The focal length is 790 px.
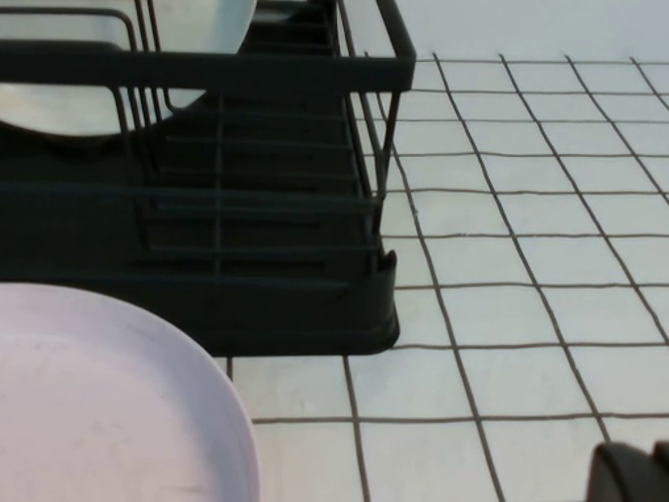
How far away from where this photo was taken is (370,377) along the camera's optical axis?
1.103 ft

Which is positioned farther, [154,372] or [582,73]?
[582,73]

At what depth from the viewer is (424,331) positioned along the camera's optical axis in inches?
14.19

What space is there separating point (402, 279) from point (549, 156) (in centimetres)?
15.5

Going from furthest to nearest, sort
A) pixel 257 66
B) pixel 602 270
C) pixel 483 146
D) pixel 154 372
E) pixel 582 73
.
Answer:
1. pixel 582 73
2. pixel 483 146
3. pixel 602 270
4. pixel 154 372
5. pixel 257 66

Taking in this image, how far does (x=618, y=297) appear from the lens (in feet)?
1.283

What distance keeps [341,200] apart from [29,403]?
14.5 centimetres

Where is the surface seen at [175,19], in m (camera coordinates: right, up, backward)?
(-0.089, 0.130, -0.453)

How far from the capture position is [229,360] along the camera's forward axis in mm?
337

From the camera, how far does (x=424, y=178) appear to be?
1.504 feet

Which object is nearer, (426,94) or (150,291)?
(150,291)

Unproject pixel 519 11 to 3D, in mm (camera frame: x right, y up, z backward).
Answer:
(129, 168, -570)

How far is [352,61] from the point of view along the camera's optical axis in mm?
267

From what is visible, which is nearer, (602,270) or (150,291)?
(150,291)

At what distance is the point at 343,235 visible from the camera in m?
0.386

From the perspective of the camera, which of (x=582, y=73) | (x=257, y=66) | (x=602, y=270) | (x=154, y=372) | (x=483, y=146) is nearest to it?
(x=257, y=66)

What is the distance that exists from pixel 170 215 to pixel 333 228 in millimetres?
79

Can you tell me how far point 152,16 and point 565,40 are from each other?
12.00 inches

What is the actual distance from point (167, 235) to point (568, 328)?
0.191 meters

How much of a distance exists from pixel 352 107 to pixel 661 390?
238mm

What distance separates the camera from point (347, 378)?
0.334 m

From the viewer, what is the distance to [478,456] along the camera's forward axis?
310 millimetres

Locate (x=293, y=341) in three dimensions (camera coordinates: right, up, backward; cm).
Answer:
(-1.8, -3.9, -34.0)
